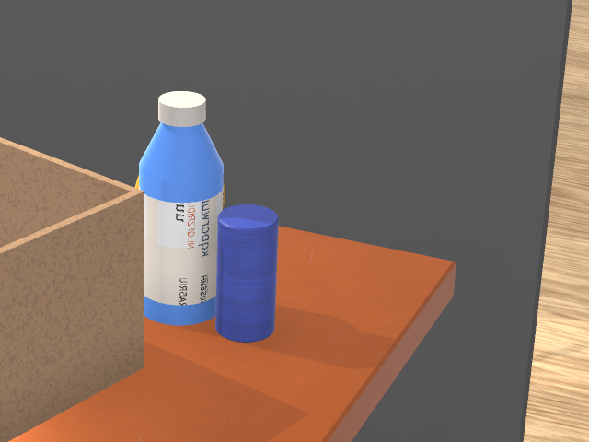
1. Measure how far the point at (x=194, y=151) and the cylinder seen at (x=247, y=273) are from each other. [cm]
8.3 cm
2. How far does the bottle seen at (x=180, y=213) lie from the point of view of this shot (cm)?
106.0 cm
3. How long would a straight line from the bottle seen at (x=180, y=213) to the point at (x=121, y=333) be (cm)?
9.3 cm
